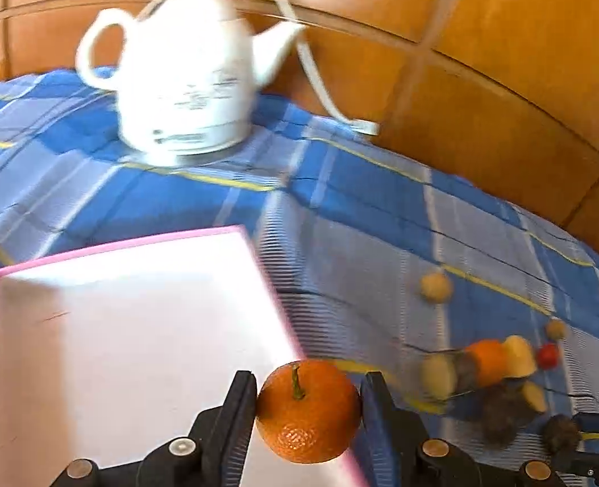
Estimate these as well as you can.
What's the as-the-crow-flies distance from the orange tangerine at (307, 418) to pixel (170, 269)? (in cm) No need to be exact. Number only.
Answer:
17
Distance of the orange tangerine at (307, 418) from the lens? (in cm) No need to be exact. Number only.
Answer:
10
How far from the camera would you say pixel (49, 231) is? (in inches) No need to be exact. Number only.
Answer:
10
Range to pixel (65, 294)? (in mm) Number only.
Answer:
204
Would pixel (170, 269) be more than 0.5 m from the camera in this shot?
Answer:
no
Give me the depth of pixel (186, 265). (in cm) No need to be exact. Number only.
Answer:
24
